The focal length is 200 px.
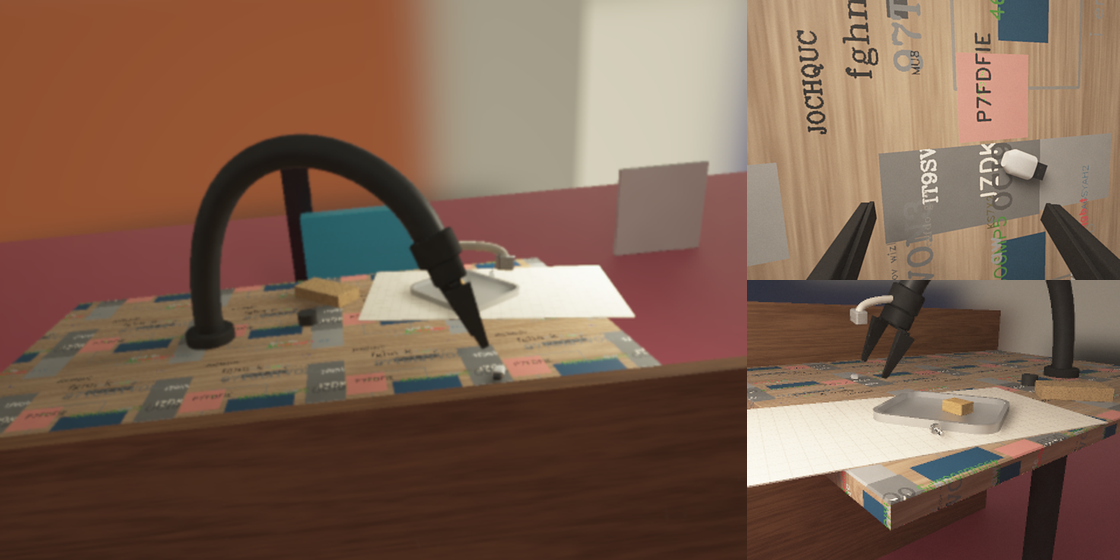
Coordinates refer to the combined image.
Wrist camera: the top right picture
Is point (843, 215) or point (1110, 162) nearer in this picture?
point (843, 215)

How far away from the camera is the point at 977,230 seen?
0.148 metres

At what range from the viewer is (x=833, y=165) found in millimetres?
119

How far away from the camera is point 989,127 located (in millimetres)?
142

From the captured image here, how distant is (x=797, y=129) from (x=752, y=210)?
51mm

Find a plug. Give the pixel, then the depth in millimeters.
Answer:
(1022, 165), 141 millimeters

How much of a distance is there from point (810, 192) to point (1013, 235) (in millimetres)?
147

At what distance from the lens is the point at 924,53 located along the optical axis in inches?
4.96

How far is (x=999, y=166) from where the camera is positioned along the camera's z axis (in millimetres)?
147

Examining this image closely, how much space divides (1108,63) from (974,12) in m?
0.123

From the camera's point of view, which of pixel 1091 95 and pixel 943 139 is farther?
pixel 1091 95

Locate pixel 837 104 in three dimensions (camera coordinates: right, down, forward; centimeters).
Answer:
(-5.6, -2.1, 11.6)

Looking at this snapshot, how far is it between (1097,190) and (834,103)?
0.715 ft

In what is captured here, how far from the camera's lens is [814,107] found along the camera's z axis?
11.3 cm

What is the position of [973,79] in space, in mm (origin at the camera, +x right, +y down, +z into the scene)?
(27, -41, 136)

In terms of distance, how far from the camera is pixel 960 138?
0.138 meters

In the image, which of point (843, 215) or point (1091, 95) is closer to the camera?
point (843, 215)

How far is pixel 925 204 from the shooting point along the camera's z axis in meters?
0.136
